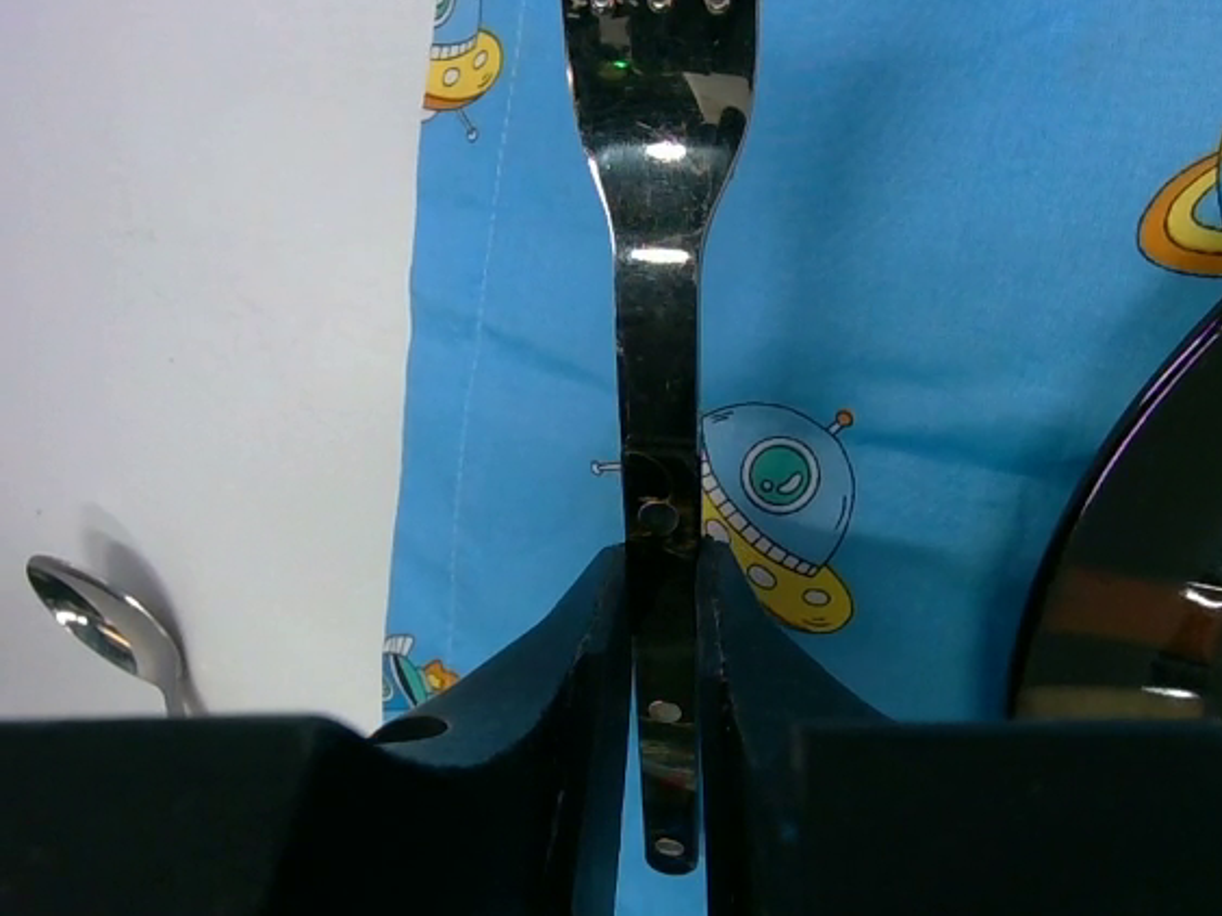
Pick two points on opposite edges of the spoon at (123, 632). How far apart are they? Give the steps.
Physical span: about 7.0 cm
Endpoints: (31, 557), (183, 681)
Span in pixels = sqrt((183 - 31)^2 + (681 - 557)^2) = 196 px
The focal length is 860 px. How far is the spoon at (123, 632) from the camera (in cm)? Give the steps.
Distance = focal length * physical span / span in pixels = 860 * 7.0 / 196 = 30.7 cm
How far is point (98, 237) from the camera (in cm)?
28.1
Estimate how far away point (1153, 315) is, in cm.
13.0
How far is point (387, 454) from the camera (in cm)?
22.9
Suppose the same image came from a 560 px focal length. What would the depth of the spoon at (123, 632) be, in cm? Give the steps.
Distance = focal length * physical span / span in pixels = 560 * 7.0 / 196 = 20.0 cm
